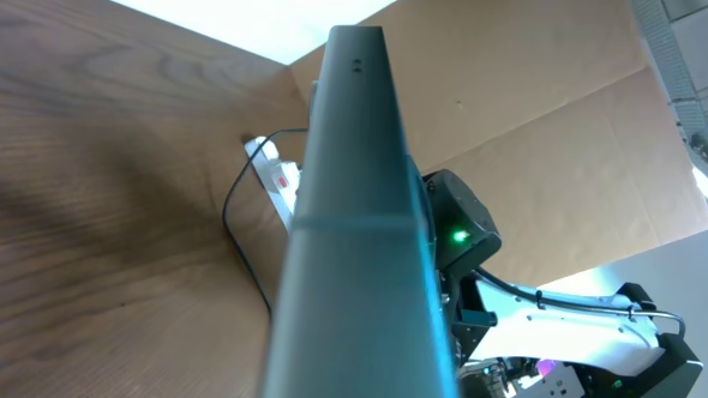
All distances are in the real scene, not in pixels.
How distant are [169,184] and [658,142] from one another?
1007 millimetres

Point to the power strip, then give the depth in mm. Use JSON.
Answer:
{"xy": [276, 179], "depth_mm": 652}

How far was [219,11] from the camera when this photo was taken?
0.673 metres

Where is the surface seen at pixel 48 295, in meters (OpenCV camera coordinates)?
(-0.226, 0.072, 0.295)

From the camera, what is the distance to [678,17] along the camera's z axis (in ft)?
8.751

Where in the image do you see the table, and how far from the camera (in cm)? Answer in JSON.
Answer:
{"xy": [90, 162], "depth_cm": 37.9}

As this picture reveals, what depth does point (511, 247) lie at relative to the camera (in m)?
0.995

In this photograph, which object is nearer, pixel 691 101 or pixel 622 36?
pixel 622 36

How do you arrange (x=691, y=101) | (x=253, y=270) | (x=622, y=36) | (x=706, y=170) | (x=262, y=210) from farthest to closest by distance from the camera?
(x=691, y=101)
(x=706, y=170)
(x=622, y=36)
(x=262, y=210)
(x=253, y=270)

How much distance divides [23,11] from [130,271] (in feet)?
0.890

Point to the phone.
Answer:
(355, 222)

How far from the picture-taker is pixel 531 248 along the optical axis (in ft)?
3.223

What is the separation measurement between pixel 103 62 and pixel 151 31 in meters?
0.144

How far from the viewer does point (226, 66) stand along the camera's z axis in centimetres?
74.4

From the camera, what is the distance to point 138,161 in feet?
1.430

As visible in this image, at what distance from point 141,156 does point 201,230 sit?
10.8 centimetres

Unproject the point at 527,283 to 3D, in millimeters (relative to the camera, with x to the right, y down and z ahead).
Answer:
(453, 221, 997)

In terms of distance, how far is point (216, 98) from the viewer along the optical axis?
2.149ft

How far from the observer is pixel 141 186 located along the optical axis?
1.387 ft

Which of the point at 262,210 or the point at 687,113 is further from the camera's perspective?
the point at 687,113
